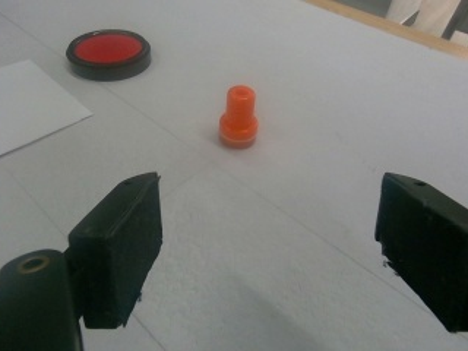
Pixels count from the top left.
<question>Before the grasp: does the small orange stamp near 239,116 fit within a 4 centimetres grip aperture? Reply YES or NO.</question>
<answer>YES</answer>
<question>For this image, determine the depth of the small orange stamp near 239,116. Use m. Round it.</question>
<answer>0.20 metres</answer>
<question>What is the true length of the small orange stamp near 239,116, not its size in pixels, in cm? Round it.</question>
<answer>4 centimetres</answer>
